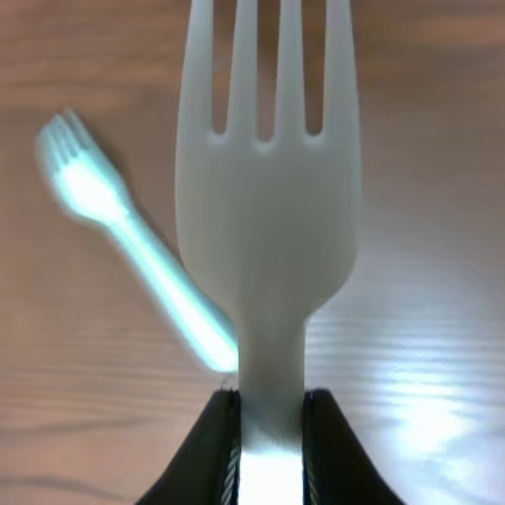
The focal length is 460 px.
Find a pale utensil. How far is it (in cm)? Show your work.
Pixel: (84, 180)
Endpoints: (43, 126), (225, 370)
Apparent span = √((225 − 43)² + (370 − 126)²) = 304 px
Actual span ≈ 16.1 cm
Depth = focal length × actual span / apparent span = 460 × 16.1 / 304 = 24.4 cm
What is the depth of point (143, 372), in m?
0.27
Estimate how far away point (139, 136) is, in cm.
22.4
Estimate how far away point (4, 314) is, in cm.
26.9
